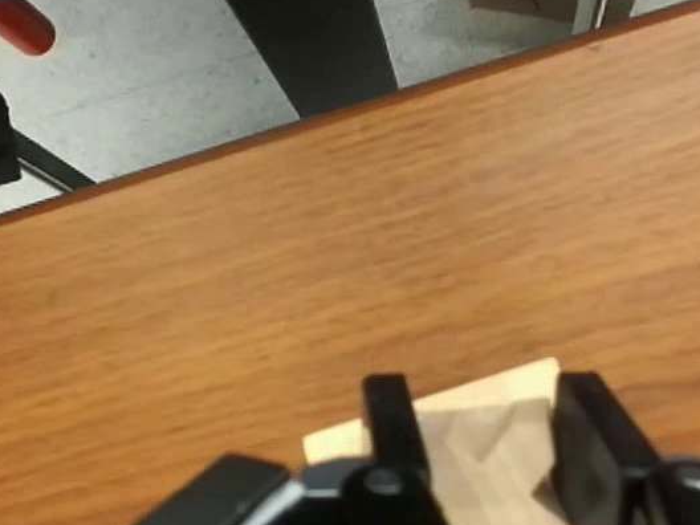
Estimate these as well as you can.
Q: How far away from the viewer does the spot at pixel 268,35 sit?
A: It's about 624 millimeters away.
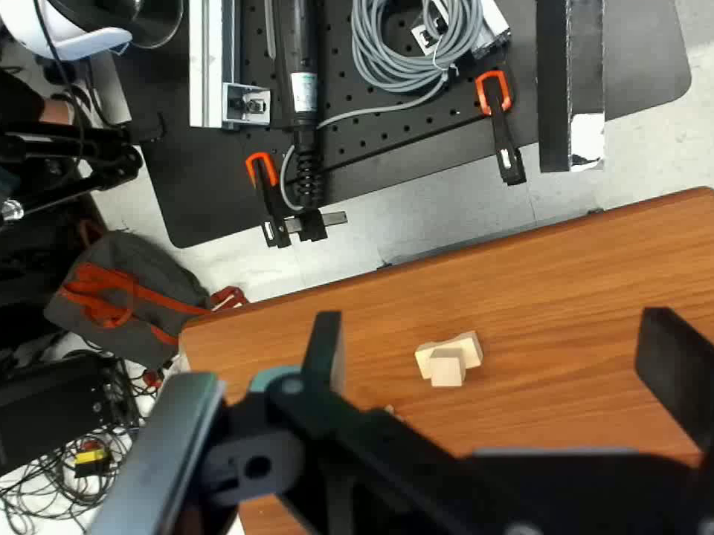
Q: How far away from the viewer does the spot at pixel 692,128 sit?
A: It's about 1125 millimeters away.
